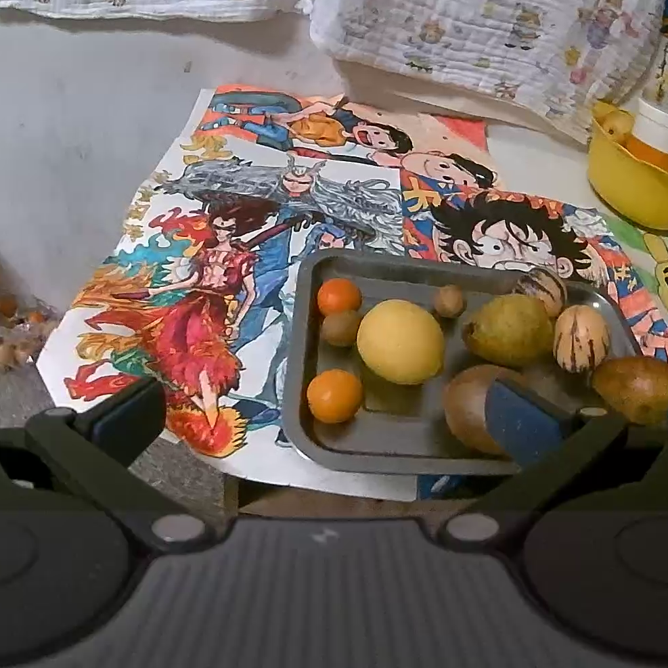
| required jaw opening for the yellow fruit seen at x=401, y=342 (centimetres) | 6 |
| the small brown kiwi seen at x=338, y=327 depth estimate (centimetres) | 35 |
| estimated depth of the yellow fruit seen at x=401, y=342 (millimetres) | 316 |
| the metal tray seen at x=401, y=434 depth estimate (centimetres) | 31 |
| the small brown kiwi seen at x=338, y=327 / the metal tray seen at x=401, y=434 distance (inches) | 3 |
